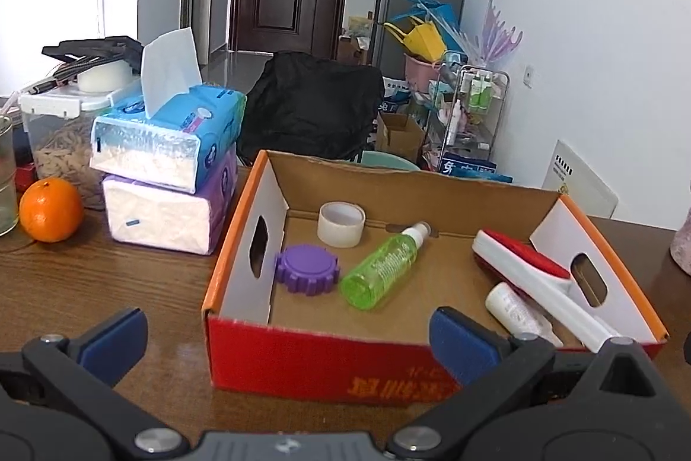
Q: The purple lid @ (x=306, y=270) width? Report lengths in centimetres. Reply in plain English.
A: To grasp the purple lid @ (x=306, y=270), the gripper must open about 5.2 centimetres.
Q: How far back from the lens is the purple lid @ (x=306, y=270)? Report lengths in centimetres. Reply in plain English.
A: The purple lid @ (x=306, y=270) has a depth from the camera of 35.7 centimetres.
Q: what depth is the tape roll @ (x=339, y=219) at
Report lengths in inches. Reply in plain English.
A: In this image, the depth of the tape roll @ (x=339, y=219) is roughly 17.3 inches.
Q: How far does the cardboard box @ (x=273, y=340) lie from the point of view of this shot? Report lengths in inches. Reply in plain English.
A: The estimated depth of the cardboard box @ (x=273, y=340) from the camera is 9.2 inches.
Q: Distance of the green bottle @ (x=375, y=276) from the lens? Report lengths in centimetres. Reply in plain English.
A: The distance from the camera to the green bottle @ (x=375, y=276) is 33.8 centimetres.
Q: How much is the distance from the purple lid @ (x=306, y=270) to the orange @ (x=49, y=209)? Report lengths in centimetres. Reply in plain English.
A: The purple lid @ (x=306, y=270) and the orange @ (x=49, y=209) sit about 23.6 centimetres from each other.
